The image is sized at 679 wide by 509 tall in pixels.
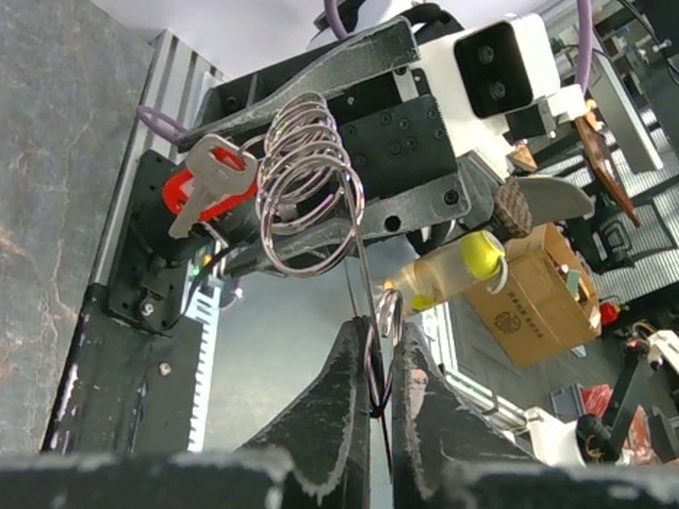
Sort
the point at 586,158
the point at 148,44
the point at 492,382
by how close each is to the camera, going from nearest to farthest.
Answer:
the point at 148,44 < the point at 492,382 < the point at 586,158

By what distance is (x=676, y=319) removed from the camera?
4.123 m

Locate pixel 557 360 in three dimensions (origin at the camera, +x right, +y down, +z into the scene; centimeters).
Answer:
(132.6, 64.1, 370.4)

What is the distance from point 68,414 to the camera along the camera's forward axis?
1.581ft

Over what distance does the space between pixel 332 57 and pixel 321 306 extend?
529 mm

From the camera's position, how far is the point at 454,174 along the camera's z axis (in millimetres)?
298

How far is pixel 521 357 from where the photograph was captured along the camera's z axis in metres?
3.156

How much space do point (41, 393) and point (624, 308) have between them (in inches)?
162.16

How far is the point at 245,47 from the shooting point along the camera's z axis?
32.11 inches

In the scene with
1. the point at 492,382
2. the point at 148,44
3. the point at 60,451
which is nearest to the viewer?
the point at 60,451

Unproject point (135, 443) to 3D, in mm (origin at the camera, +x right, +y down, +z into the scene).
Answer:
(-160, 149, 510)

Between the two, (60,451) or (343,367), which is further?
(60,451)

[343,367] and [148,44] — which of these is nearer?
[343,367]

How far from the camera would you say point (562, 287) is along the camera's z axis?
9.511 ft

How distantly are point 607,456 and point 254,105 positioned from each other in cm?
91.3

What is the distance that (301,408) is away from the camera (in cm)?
9.2

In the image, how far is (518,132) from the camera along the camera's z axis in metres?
0.303

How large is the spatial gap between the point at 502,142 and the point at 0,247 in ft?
1.284

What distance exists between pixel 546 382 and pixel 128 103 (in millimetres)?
3180

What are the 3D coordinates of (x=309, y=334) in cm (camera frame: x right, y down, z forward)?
(-3.3, 9.3, 74.3)

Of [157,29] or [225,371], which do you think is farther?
[157,29]

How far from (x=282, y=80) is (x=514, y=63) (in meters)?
0.109

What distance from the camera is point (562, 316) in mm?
2970
